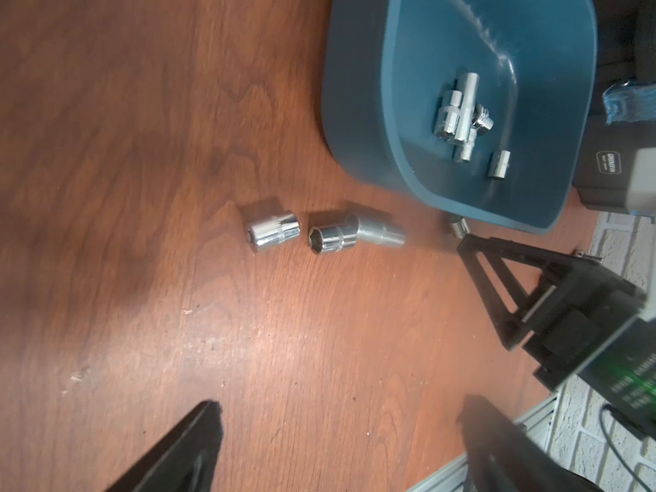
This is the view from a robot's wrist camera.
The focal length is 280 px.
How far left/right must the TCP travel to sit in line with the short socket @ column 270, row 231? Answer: left 1.5 inches
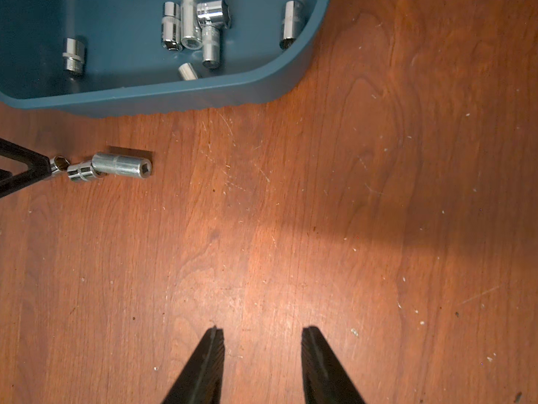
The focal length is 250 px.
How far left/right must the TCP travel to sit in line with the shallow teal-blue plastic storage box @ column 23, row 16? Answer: left 7.8 inches
